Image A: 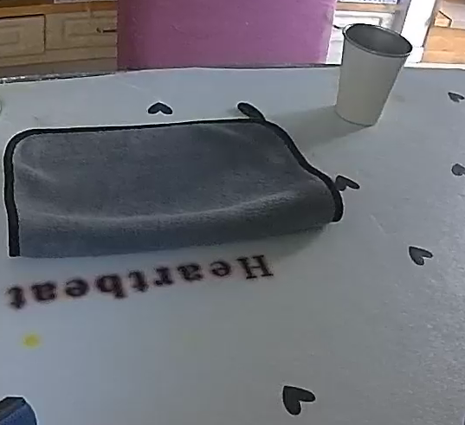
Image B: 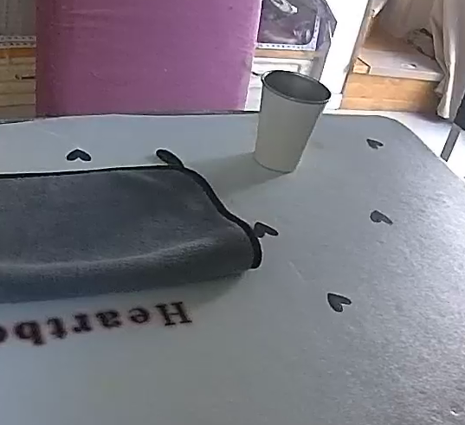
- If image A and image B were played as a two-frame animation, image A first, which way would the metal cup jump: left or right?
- Left.
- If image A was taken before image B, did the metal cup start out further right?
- Yes.
